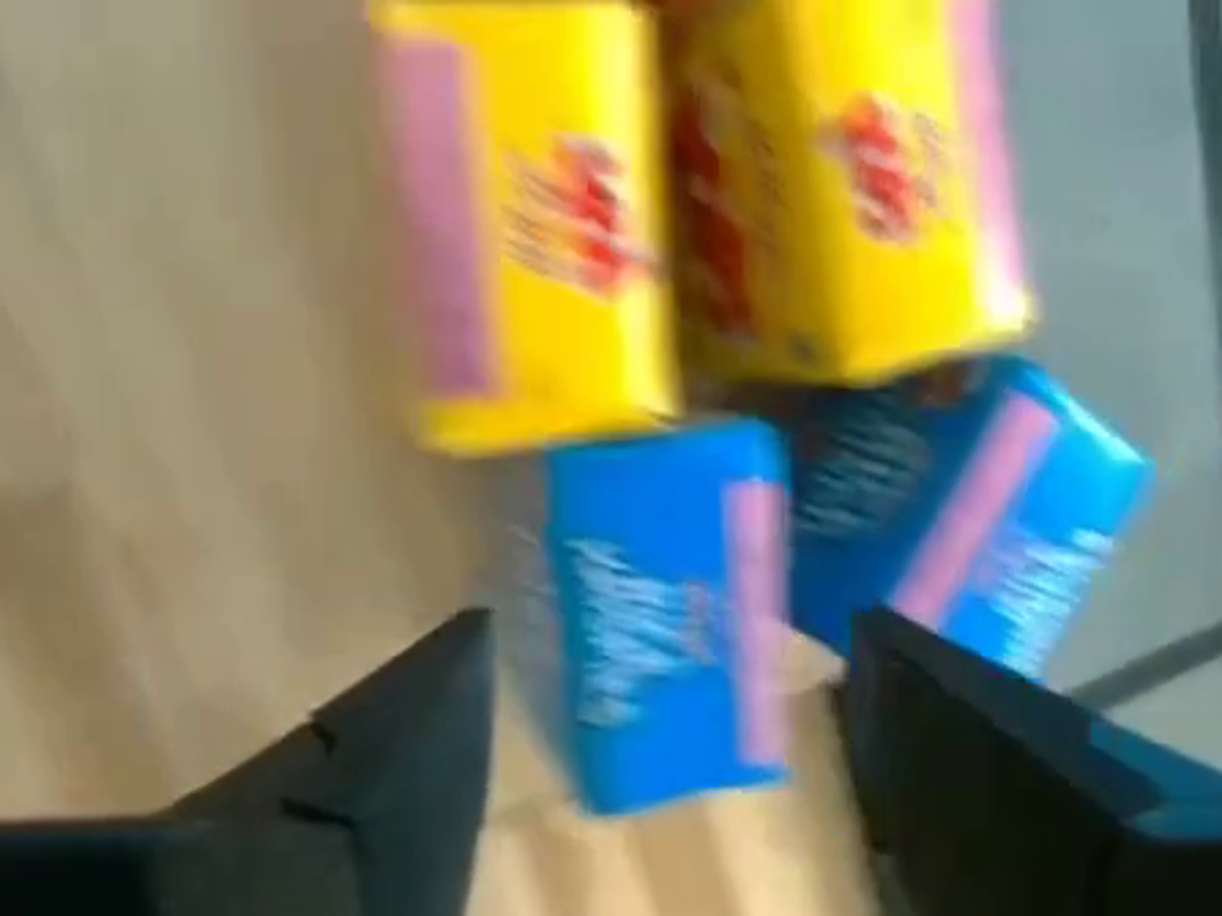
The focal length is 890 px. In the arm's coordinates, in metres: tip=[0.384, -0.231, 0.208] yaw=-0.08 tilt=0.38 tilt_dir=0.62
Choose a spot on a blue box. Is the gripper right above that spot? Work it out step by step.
Blue box: at (654, 643)
Where the gripper would land: (584, 568)
Offset right in the picture ≈ 0.013 m
Offset up in the picture ≈ -0.014 m
Picture right, in the arm's axes = (cos(yaw), sin(yaw)) = (cos(-0.08), sin(-0.08)) = (0.997, -0.080)
Picture up, in the arm's axes = (-sin(yaw), cos(yaw)) = (0.080, 0.997)
Move = offset right · picture right + offset up · picture up = 0.013 · (0.997, -0.080) + (-0.014) · (0.080, 0.997) = (0.012, -0.015) m
Goal = tip + move = (0.384, -0.231) + (0.012, -0.015) = (0.396, -0.246) m
Length of the move = √(0.012² + (-0.015)²) = 0.019 m
Lined up (within 0.02 m)? 0.019 < 0.02, so yes
